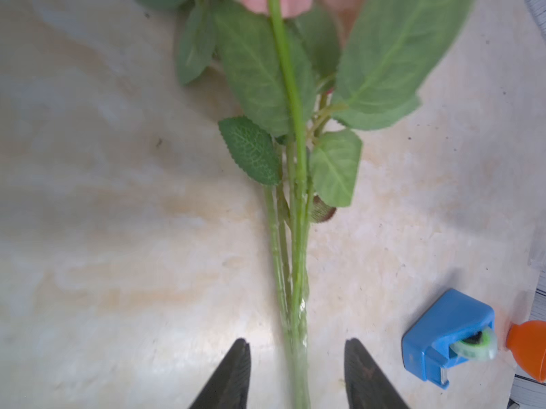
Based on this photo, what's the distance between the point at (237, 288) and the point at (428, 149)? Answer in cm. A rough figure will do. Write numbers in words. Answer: Twenty-three centimetres.
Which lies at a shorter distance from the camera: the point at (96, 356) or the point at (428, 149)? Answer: The point at (96, 356).
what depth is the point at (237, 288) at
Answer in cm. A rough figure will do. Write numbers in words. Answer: Fifteen centimetres.
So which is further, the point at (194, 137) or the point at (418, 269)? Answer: The point at (418, 269).
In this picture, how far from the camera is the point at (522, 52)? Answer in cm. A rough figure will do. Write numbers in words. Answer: Thirty-two centimetres.
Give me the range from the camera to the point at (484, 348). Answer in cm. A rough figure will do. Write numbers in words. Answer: Twenty-four centimetres.
